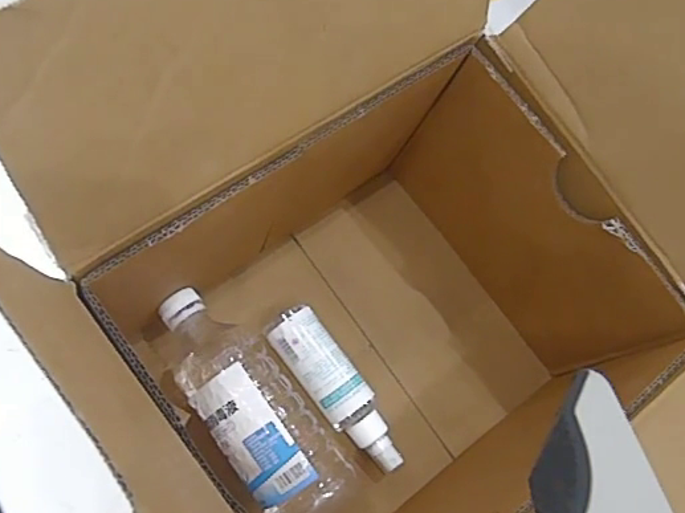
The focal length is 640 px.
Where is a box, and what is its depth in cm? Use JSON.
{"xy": [224, 39], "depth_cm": 29.3}
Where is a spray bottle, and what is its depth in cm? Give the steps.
Location: (330, 385)
Opposite edges: (282, 315), (398, 468)
Size in pixels = √((398 - 282)² + (468 - 315)²) = 192 px
Actual size ≈ 14.0 cm
Depth = focal length × actual size / size in pixels = 640 × 14.0 / 192 = 46.7 cm
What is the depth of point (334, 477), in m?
0.462
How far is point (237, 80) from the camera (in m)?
0.310
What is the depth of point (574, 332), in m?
0.472
